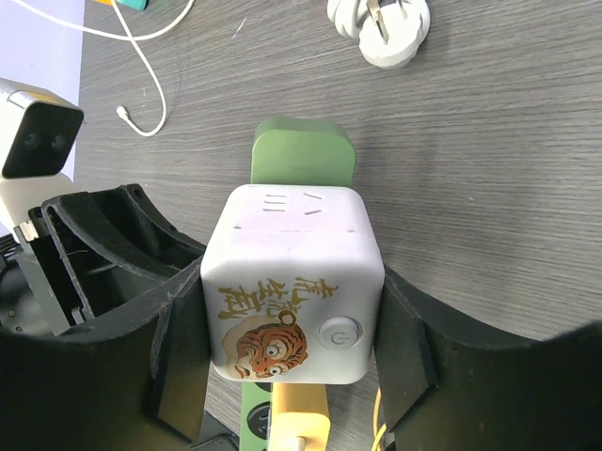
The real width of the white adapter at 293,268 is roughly 2.1 inches.
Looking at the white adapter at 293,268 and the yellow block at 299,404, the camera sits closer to the white adapter.
